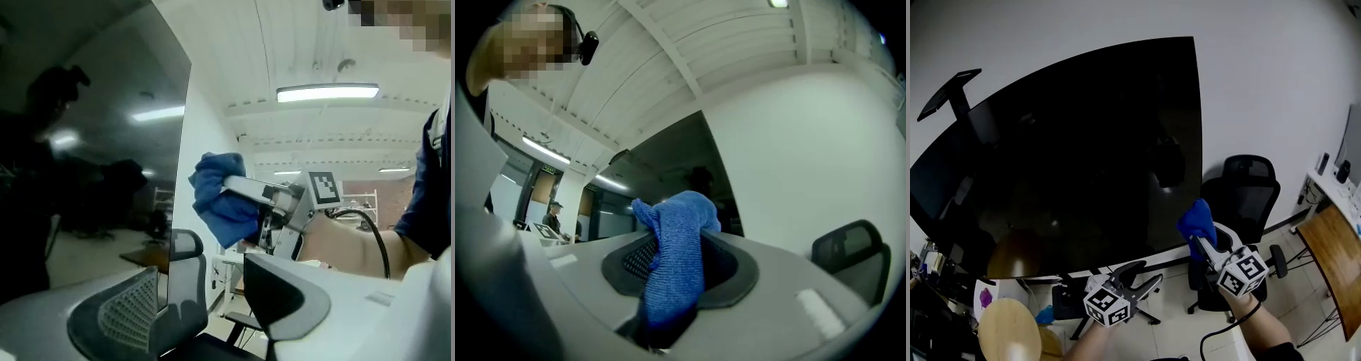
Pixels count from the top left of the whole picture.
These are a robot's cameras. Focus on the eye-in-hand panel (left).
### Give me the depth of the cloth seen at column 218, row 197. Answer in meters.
0.2

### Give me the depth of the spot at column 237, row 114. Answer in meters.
2.3

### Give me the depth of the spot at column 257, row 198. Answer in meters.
0.2

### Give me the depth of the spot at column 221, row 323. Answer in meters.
1.4

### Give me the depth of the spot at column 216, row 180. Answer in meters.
0.2

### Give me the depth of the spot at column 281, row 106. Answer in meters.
2.1

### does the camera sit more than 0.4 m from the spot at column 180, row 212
Yes

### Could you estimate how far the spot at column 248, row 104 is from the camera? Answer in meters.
2.3

